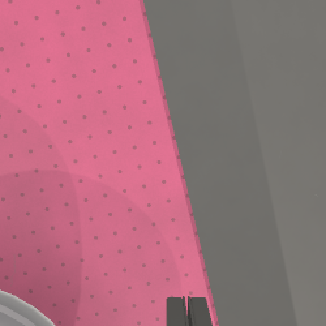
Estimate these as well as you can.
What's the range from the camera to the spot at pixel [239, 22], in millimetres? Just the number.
878

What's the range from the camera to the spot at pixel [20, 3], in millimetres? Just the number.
275

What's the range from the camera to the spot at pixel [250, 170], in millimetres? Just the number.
913

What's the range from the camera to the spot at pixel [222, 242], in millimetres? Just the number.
931

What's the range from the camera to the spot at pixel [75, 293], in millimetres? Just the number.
298

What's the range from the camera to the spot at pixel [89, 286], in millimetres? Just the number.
297

